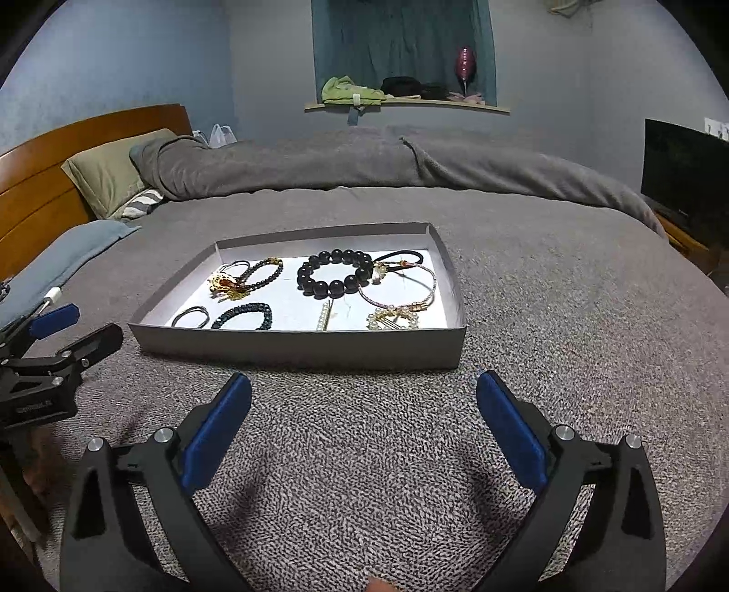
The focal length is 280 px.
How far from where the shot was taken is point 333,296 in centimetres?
26.5

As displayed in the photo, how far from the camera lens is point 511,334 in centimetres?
19.3

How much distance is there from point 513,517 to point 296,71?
2.52 m

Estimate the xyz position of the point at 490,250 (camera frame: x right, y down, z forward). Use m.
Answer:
(0.162, -0.061, 0.324)

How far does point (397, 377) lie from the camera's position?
0.18 metres

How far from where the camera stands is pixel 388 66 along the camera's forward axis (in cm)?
195.9

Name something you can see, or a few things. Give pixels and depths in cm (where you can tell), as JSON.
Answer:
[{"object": "large black bead bracelet", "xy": [335, 272]}, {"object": "shallow grey tray", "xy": [301, 351], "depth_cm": 17.9}, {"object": "silver bangle", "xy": [190, 317]}, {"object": "pink cord bracelet", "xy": [395, 287]}, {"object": "wooden headboard", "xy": [41, 182]}, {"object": "dark teal bead bracelet", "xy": [243, 315]}]

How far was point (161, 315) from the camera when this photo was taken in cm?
24.7

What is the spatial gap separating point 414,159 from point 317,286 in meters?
0.51

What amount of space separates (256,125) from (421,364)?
2.48m

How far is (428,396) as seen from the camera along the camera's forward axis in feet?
0.52

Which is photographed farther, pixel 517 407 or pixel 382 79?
pixel 382 79

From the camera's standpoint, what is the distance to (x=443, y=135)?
38.65 inches

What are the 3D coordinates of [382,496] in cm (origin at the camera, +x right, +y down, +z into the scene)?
(1.0, 9.3, 10.8)

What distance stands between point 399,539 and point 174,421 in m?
0.16

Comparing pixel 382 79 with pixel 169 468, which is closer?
pixel 169 468

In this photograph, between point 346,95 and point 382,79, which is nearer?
point 346,95

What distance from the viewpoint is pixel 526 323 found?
0.662ft
